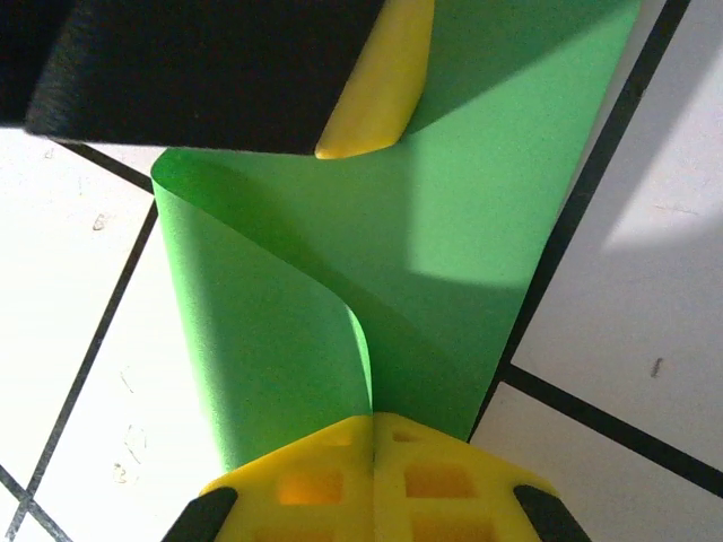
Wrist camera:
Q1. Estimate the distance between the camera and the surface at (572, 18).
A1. around 8.9 cm

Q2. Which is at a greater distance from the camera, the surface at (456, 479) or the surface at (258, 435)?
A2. the surface at (258, 435)

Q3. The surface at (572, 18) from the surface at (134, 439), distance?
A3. around 14.5 cm

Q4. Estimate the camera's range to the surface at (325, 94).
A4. around 6.6 cm

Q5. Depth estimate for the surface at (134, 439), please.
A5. around 12.0 cm

